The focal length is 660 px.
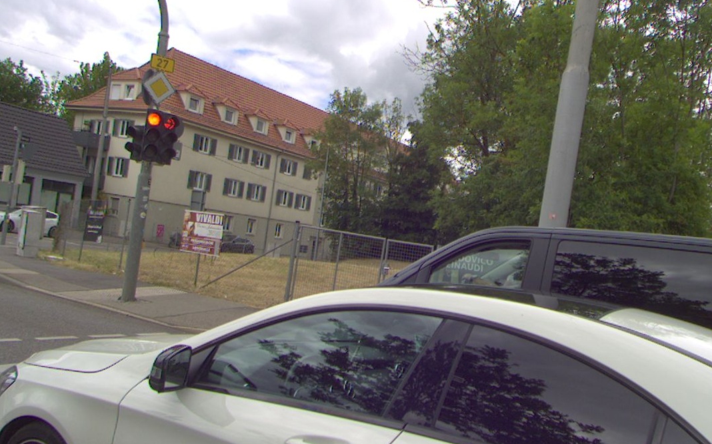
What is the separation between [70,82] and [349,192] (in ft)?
104

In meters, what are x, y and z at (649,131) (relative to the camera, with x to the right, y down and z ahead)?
(5.81, -1.72, 12.78)

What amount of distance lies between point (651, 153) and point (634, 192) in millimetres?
2006

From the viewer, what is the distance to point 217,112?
55949 millimetres

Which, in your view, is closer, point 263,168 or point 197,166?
point 197,166

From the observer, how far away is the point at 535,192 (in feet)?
35.8

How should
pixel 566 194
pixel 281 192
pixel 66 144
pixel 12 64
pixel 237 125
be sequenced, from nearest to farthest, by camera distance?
1. pixel 566 194
2. pixel 66 144
3. pixel 12 64
4. pixel 237 125
5. pixel 281 192

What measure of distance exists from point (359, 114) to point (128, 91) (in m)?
20.3

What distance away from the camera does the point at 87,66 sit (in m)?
61.0

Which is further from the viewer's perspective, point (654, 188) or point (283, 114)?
point (283, 114)

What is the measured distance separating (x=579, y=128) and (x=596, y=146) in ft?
10.4

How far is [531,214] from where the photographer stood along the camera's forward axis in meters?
10.3

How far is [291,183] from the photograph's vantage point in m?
63.1

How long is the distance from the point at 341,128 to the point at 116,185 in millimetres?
19191

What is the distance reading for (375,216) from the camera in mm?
46649

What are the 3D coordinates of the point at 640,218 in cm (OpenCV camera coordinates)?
(506, -6, 1142)

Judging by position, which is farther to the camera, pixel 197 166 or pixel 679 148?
pixel 197 166

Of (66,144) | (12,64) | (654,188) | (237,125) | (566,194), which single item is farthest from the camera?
(237,125)

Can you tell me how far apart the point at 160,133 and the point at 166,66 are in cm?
4027

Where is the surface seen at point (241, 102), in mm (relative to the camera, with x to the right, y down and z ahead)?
(-10209, -10279, 60232)

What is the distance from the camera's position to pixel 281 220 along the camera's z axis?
62537 mm

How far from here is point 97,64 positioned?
61531 mm

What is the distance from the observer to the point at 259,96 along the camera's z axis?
208ft
